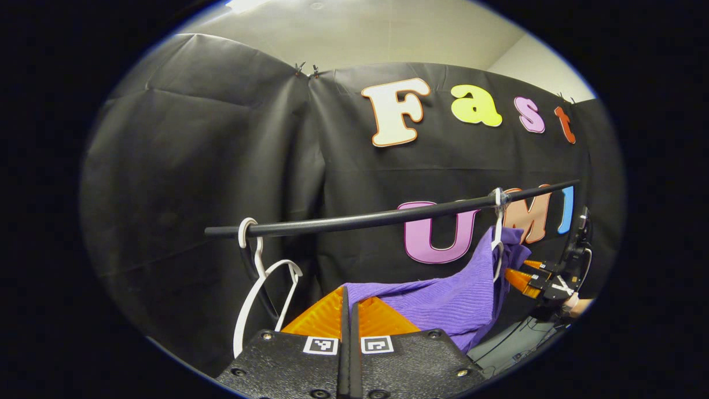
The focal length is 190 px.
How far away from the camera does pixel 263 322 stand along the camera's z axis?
1.218 feet

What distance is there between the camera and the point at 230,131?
36.5 cm

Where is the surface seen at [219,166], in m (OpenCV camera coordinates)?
(-0.314, -0.089, 0.341)

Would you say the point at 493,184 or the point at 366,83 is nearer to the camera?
the point at 493,184

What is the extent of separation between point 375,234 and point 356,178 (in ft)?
0.797

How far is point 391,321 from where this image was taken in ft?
0.287

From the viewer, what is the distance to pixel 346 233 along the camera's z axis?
690mm

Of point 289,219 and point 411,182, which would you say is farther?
point 411,182

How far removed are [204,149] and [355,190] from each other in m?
0.518

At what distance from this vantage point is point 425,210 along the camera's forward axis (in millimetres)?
208

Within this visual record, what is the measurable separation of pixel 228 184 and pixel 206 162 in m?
0.085

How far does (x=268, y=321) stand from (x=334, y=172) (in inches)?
24.76

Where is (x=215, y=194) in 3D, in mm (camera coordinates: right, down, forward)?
(-311, -13, 329)

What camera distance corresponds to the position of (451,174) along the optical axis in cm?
58.0

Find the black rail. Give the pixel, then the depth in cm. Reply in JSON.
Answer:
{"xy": [385, 217], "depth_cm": 20.3}

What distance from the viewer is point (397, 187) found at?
0.638m

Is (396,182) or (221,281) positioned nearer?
(221,281)

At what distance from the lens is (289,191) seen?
0.549 metres
